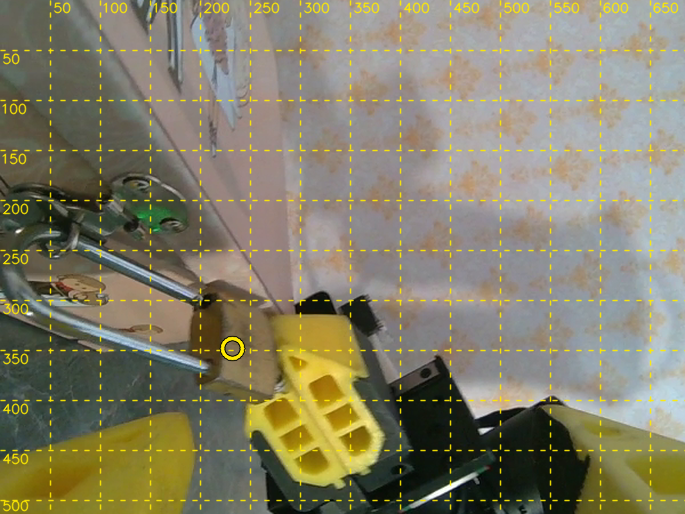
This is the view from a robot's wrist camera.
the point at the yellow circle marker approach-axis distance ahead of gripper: 27 mm
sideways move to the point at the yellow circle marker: left: 35 mm
